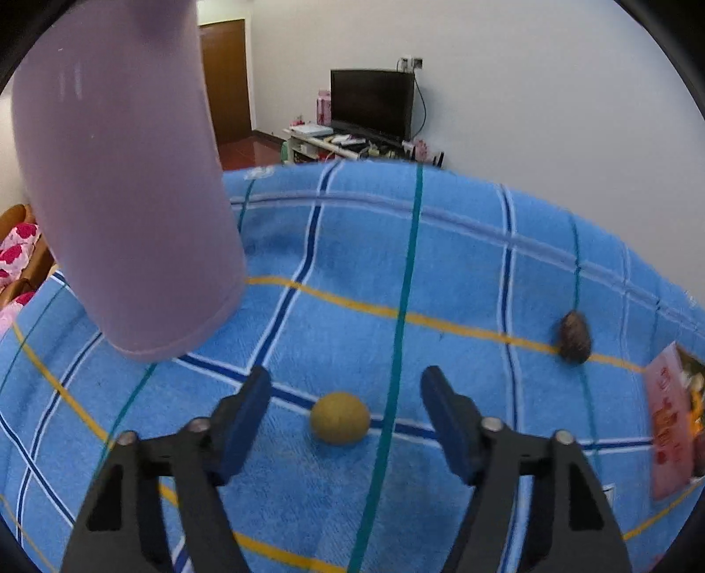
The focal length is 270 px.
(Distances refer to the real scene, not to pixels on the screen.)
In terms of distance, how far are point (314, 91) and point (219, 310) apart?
263.1 centimetres

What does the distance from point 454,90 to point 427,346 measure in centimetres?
152.4

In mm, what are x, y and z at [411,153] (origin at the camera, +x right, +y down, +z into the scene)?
(363, -801, 1267)

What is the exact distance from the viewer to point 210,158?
0.422 ft

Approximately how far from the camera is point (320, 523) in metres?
0.09

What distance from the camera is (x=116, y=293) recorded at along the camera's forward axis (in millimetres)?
107

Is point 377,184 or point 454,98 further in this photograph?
point 454,98

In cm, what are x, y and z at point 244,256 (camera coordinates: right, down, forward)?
(-7.9, -3.5, 20.1)

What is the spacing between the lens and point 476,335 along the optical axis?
0.548ft

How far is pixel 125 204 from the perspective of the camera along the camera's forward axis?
8.6 centimetres

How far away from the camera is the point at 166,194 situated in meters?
0.10

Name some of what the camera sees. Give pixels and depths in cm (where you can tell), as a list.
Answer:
- tall lilac cylinder (123, 185)
- small round yellow-brown fruit (339, 418): 11.1 cm
- blue checked towel (463, 273): 18.1 cm

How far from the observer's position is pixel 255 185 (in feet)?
0.76

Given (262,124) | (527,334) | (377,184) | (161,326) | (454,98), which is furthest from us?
(262,124)

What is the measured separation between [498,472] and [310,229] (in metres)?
0.20

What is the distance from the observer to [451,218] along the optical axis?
0.19m

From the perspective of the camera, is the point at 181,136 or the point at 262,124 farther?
the point at 262,124

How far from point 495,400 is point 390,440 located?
69 millimetres
